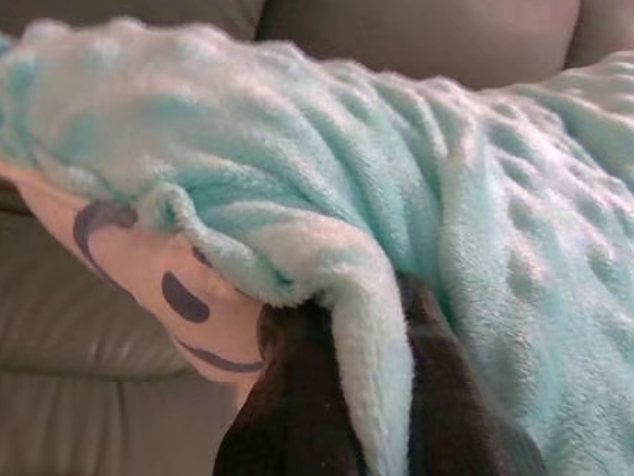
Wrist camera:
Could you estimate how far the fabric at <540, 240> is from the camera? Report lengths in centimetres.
11.8
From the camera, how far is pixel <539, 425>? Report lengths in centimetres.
8.7
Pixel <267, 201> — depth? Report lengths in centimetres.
9.7
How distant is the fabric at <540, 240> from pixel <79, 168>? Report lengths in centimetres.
9.2
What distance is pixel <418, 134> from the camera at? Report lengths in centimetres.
12.6
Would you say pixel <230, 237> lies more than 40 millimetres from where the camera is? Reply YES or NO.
YES
